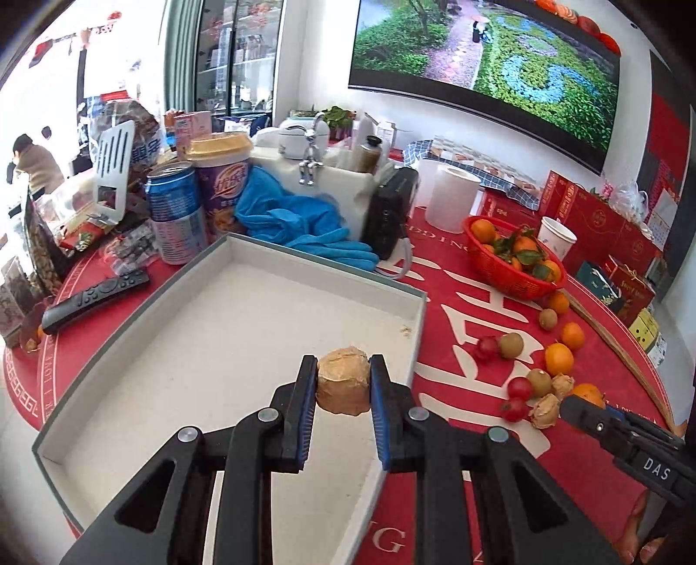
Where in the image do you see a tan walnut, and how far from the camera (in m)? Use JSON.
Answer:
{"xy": [344, 387], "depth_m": 0.102}

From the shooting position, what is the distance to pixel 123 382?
15.4 cm

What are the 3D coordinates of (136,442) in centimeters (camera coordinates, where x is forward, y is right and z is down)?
(12.4, -14.2, 10.1)

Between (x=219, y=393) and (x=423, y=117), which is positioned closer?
(x=219, y=393)

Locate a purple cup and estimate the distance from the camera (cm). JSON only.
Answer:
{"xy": [223, 183], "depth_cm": 26.3}

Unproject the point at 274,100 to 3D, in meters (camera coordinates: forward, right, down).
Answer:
(1.480, -0.476, -1.399)

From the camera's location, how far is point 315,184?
0.935ft

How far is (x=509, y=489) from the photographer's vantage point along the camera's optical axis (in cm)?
4.3

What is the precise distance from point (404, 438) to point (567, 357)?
24.0 centimetres

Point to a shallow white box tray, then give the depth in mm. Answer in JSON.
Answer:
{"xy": [218, 330], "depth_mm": 209}

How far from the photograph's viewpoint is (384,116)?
1.536 m

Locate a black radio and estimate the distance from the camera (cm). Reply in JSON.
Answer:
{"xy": [389, 213], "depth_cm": 27.8}

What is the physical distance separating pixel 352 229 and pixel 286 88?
191.8cm

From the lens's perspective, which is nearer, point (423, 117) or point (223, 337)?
point (223, 337)

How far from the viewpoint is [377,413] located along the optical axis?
0.086 meters

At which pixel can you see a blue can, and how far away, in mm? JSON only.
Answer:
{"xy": [174, 213], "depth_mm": 230}

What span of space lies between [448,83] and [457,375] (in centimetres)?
182.3

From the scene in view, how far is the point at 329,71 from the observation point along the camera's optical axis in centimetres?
142.9

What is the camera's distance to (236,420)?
6.14 inches

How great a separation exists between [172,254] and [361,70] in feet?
6.010

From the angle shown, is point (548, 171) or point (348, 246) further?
point (548, 171)

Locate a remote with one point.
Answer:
(96, 300)

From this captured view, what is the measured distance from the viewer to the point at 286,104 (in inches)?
62.59
